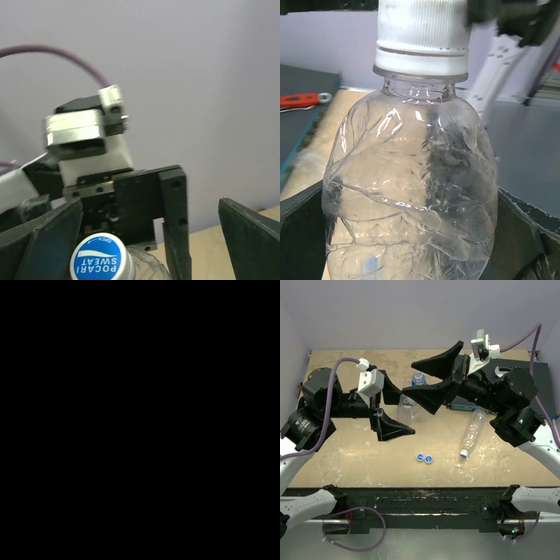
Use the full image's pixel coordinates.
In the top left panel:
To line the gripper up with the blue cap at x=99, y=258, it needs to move 25 millimetres left.
